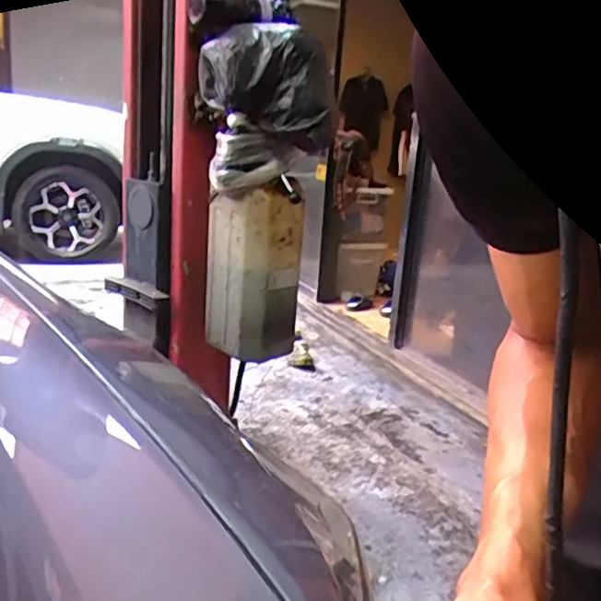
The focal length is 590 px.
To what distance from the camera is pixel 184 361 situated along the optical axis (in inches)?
61.36

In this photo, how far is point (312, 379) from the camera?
2.750m

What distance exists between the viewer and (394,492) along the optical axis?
1851 mm

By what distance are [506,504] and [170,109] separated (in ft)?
4.741

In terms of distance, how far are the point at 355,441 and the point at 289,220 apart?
3.507ft

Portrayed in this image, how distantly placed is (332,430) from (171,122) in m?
1.270

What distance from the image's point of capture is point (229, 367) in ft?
5.648

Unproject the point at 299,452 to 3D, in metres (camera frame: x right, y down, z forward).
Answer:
(-0.005, 0.527, 2.049)

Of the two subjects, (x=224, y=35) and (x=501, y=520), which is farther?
(x=224, y=35)

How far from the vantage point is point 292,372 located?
108.80 inches

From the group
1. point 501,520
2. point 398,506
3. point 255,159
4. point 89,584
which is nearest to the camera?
point 501,520

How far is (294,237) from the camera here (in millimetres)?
1432

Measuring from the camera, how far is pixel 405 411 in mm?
2463

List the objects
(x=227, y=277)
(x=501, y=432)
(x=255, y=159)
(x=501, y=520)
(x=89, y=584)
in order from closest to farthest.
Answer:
(x=501, y=520), (x=501, y=432), (x=89, y=584), (x=255, y=159), (x=227, y=277)

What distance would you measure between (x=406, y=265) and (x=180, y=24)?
181.4 centimetres

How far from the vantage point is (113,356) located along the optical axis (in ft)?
3.285

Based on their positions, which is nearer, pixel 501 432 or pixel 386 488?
pixel 501 432

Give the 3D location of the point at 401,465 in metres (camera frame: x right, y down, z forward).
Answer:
(0.345, 0.565, 2.012)

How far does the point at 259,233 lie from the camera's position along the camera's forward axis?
1.327 metres

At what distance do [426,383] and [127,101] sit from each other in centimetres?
179.2

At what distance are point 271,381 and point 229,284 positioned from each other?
1.251 metres

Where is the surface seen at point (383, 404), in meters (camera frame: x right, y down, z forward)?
(0.359, 0.446, 2.535)

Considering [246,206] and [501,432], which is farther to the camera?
[246,206]
